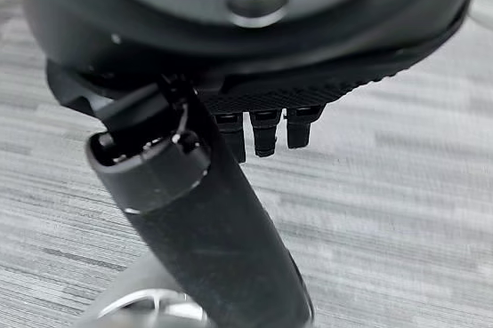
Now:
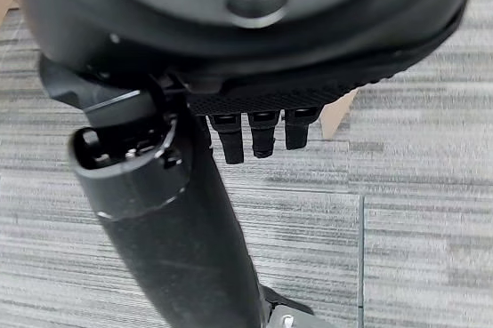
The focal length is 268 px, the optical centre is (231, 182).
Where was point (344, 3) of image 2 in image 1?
on the gripper
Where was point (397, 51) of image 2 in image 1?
on the gripper
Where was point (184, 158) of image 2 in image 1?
on the gripper
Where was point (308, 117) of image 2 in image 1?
on the gripper
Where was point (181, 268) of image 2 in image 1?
on the gripper
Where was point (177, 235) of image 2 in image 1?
on the gripper
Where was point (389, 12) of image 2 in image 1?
on the gripper
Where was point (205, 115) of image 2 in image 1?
on the gripper
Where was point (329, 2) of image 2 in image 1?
on the gripper
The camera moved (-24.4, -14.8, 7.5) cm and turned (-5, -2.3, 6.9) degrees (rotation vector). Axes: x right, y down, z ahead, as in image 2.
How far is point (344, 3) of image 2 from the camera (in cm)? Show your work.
In image 1: it moves with the camera, so can't triangulate
Estimated depth ≈ 4.2 cm
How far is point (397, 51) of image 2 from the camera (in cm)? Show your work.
In image 1: it moves with the camera, so can't triangulate
Estimated depth ≈ 5.3 cm
